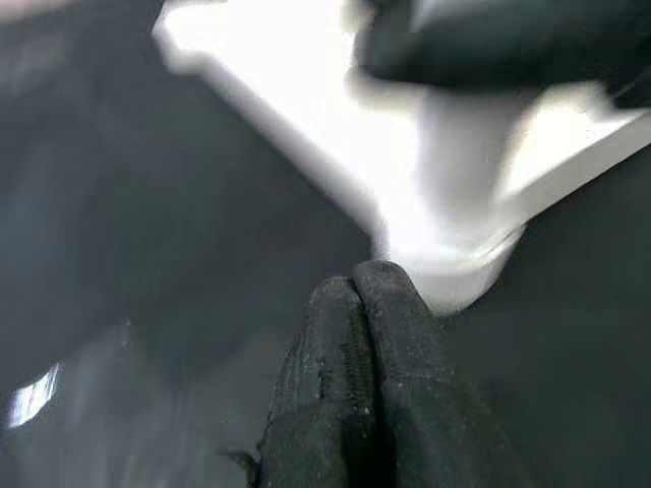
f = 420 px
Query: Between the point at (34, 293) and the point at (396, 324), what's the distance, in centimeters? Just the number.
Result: 19.6
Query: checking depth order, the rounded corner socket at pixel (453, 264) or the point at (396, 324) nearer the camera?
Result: point at (396, 324)
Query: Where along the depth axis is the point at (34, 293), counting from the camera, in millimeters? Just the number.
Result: 195
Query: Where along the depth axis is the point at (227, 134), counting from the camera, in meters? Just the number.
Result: 0.266
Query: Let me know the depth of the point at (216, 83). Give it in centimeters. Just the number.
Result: 30.7
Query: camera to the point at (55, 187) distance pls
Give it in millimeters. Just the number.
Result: 244
